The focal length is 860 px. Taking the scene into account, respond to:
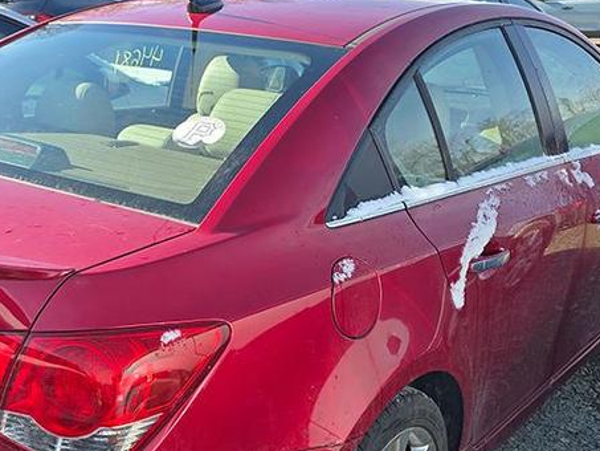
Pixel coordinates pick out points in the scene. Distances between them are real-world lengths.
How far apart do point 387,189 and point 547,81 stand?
1276mm

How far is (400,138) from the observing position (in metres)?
2.37

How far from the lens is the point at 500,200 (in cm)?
265

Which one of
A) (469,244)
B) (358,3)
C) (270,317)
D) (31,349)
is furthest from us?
(358,3)

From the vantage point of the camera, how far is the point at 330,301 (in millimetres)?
1904

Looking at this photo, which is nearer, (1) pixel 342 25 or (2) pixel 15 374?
(2) pixel 15 374

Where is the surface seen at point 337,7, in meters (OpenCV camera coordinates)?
(0.11, -0.68, 2.81)

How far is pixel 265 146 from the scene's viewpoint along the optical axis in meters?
2.04

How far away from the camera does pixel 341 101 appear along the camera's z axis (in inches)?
86.9

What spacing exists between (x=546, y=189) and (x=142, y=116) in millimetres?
1350

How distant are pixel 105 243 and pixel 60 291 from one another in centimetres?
20

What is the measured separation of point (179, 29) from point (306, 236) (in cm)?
105

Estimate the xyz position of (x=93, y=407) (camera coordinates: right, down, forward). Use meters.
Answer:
(-0.37, 0.33, 1.49)

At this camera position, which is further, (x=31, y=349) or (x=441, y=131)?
(x=441, y=131)

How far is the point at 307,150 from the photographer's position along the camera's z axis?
6.74 ft

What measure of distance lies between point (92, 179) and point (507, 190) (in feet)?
4.27

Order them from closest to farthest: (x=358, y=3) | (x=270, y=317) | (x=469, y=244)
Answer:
(x=270, y=317) < (x=469, y=244) < (x=358, y=3)

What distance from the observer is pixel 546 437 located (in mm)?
3629

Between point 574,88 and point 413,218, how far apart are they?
150 centimetres

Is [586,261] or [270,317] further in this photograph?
[586,261]

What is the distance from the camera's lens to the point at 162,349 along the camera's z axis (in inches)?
61.3

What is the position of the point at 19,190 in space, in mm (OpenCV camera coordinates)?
(-658, -84, 1971)

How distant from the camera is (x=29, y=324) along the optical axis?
4.88ft
